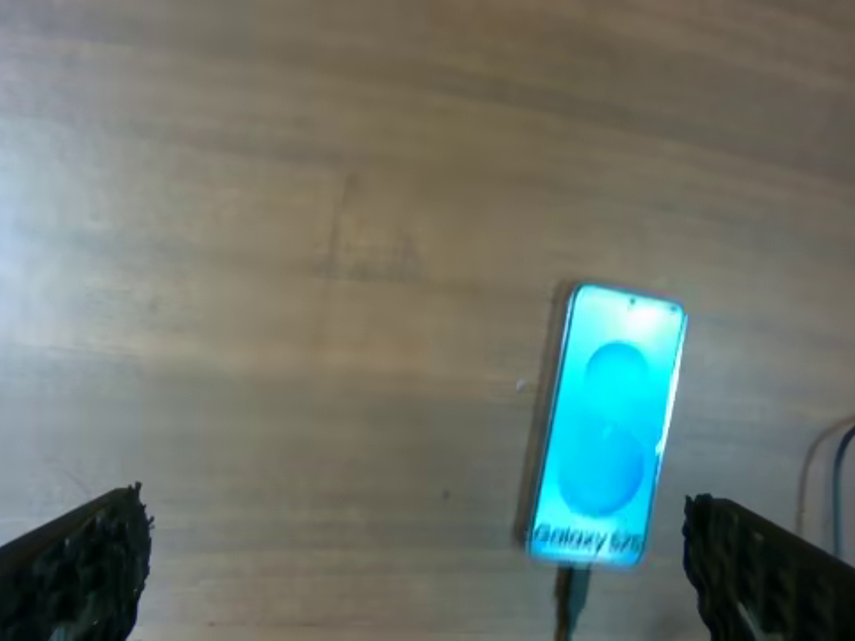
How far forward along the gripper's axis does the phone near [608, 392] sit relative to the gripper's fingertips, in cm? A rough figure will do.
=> 19 centimetres
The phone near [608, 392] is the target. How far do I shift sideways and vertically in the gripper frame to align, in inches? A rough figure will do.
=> right by 4 inches, down by 4 inches
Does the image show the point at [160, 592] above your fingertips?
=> no
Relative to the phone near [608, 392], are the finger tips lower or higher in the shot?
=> lower
